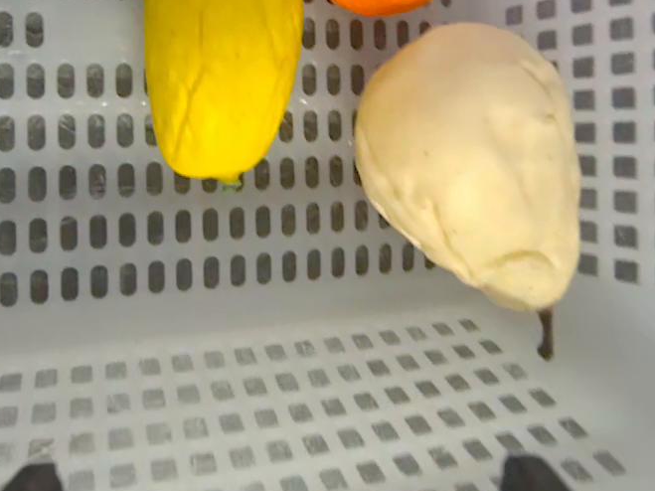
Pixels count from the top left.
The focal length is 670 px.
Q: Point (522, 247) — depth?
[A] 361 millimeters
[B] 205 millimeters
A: B
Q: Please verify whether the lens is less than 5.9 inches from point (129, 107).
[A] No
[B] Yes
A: A
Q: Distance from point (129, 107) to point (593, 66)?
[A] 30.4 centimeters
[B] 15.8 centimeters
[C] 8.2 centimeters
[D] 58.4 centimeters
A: B
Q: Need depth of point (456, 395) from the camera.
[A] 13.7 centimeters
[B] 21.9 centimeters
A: B
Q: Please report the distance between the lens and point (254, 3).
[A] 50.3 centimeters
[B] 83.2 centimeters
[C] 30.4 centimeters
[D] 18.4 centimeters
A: D
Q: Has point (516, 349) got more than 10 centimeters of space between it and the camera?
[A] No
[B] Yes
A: B
